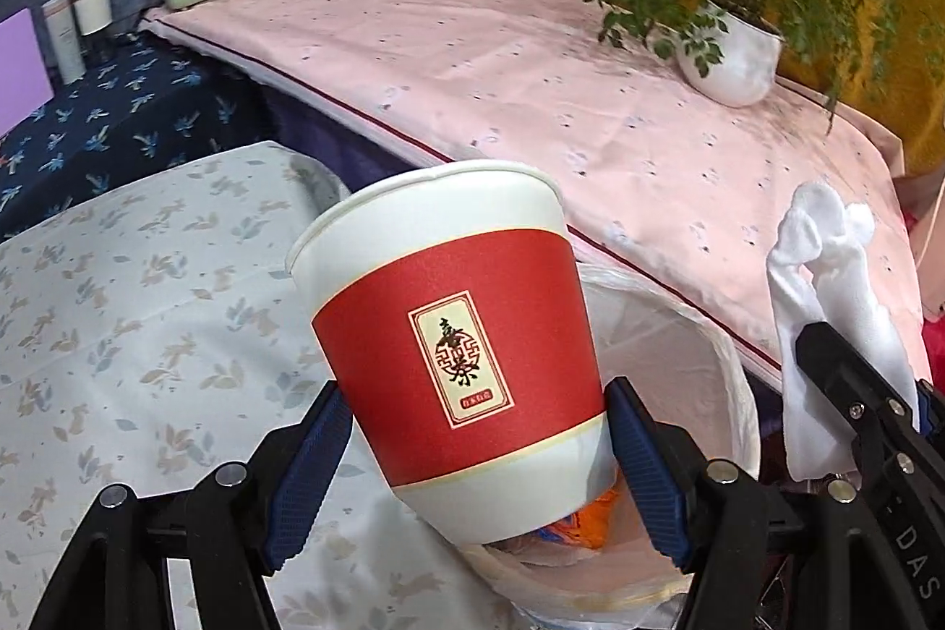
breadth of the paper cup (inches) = 2.5
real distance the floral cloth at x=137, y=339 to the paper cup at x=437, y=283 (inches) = 11.6
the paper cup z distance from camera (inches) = 3.7
